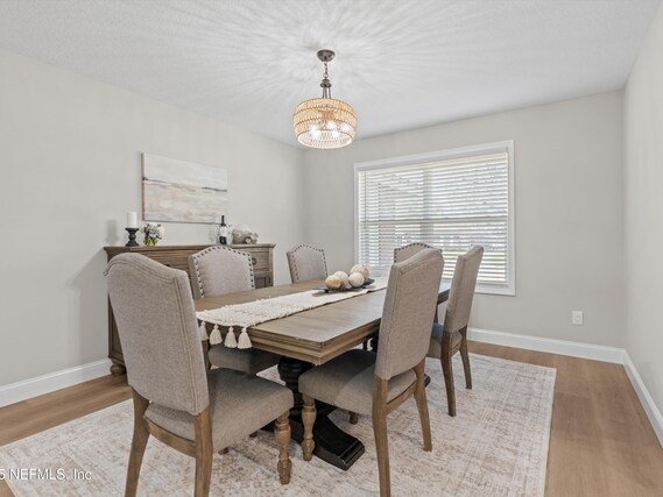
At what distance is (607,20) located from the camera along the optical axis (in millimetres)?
2130

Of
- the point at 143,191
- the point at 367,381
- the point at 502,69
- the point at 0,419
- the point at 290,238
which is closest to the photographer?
the point at 367,381

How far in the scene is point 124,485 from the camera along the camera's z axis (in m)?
1.63

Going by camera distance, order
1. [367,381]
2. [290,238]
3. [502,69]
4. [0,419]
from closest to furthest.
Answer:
[367,381]
[0,419]
[502,69]
[290,238]

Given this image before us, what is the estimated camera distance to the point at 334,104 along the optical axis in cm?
227

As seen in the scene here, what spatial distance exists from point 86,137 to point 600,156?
4404 millimetres

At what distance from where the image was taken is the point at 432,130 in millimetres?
4060

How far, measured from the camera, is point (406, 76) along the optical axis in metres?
2.85

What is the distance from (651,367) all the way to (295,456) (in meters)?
2.26

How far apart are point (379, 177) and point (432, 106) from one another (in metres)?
1.23

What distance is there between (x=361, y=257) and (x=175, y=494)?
343 cm

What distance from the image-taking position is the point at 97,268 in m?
2.97

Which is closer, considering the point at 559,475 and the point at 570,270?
the point at 559,475

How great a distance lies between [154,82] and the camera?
297cm

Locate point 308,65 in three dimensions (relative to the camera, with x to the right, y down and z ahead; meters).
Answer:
(-0.17, -1.37, 2.66)

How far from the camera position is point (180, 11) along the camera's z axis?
2.05 metres

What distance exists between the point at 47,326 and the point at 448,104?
3889 millimetres

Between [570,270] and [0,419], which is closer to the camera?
[0,419]

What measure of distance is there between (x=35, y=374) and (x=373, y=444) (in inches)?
98.7

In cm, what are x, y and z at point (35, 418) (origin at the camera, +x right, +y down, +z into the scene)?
(-188, 108, 229)

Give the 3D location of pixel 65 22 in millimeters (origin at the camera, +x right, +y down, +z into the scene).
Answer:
(-1605, -1367, 2168)

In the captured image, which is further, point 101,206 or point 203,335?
point 101,206

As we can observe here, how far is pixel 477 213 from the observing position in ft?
12.6
